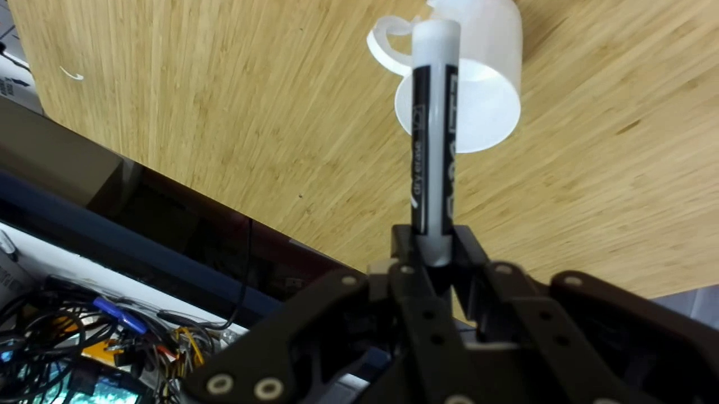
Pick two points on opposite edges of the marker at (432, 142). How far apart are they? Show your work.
True size ≈ 1.5 cm
Edges: (413, 142), (455, 143)
Size in pixels = √((455 − 413)² + (143 − 142)²) = 42 px
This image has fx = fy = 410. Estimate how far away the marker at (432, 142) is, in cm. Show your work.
Depth = focal length × true size ÷ size in pixels = 410 × 1.5 ÷ 42 = 14.6 cm
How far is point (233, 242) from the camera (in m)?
1.224
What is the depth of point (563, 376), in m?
0.077
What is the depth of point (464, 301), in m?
0.151
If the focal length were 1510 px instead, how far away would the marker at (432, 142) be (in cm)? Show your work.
Depth = focal length × true size ÷ size in pixels = 1510 × 1.5 ÷ 42 = 53.9 cm
